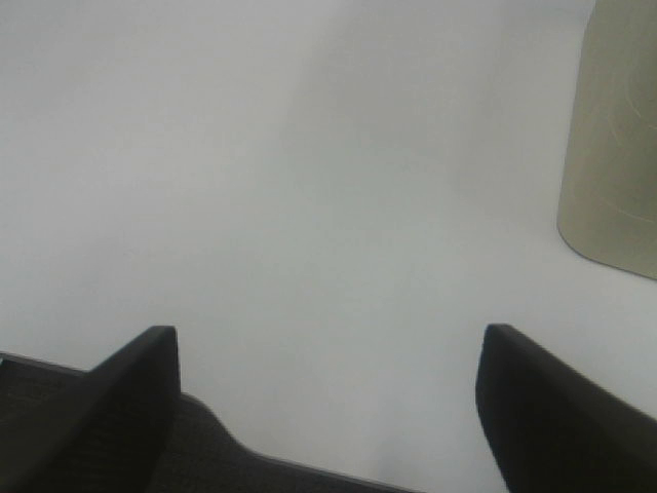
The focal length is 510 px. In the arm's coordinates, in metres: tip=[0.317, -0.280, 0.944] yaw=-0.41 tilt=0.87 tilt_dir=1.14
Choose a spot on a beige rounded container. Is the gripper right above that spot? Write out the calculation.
Beige rounded container: pixel (616, 144)
Going straight down, the gripper lands at: (311, 456)
Error right in the picture ≈ 0.179 m
Error up in the picture ≈ 0.161 m
Picture right, in the arm's axes = (cos(yaw), sin(yaw)) = (cos(-0.41), sin(-0.41)) = (0.917, -0.399)
Picture up, in the arm's axes = (-sin(yaw), cos(yaw)) = (0.399, 0.917)
Move = error right × picture right + error up × picture up = 0.179 × (0.917, -0.399) + 0.161 × (0.399, 0.917) = (0.228, 0.076) m
Target = tip + move = (0.317, -0.280) + (0.228, 0.076) = (0.545, -0.204) m
Distance to move = √(0.228² + 0.076²) = 0.240 m
Lined up (within 0.02 m)? 0.240 ≥ 0.02, so no
